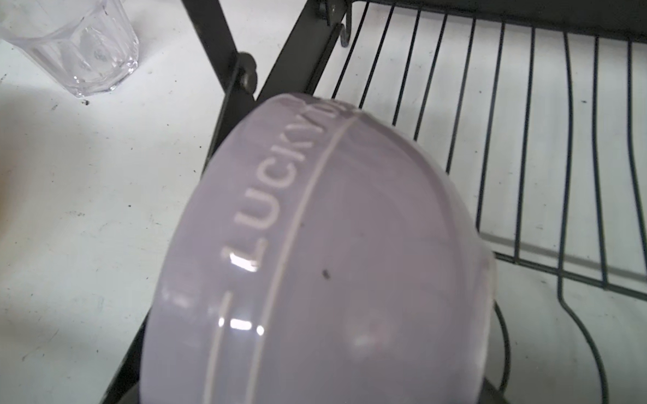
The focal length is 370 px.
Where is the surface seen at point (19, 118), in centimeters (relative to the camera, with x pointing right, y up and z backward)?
(-22.4, 5.8, -26.1)

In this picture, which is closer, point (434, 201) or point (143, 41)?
point (434, 201)

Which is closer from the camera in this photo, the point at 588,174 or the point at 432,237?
the point at 432,237

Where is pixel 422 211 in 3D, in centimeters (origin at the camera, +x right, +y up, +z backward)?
(2.2, -0.2, -8.4)

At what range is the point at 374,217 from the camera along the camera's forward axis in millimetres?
78

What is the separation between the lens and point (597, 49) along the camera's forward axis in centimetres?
22.8

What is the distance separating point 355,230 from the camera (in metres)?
0.076

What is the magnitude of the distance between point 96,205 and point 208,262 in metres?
0.192

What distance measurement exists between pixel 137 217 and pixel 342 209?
18.3 cm

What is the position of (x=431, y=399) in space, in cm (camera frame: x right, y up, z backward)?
(2.1, -3.6, -7.6)

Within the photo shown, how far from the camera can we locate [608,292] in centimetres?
17.1

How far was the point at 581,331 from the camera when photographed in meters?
0.161

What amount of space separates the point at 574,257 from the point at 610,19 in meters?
0.139

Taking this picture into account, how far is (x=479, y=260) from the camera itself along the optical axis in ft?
0.292

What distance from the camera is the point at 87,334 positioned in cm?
19.3

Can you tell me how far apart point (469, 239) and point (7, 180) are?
28.6 cm

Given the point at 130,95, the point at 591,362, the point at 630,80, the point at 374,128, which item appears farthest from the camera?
the point at 130,95

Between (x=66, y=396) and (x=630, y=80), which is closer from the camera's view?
(x=66, y=396)

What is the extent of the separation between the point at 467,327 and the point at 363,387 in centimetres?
2.5

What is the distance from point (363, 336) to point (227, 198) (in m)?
0.038

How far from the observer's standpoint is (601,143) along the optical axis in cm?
19.8

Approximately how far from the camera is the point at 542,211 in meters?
0.185

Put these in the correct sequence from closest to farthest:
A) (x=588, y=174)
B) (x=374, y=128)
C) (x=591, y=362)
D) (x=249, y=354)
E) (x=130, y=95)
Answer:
(x=249, y=354)
(x=374, y=128)
(x=591, y=362)
(x=588, y=174)
(x=130, y=95)
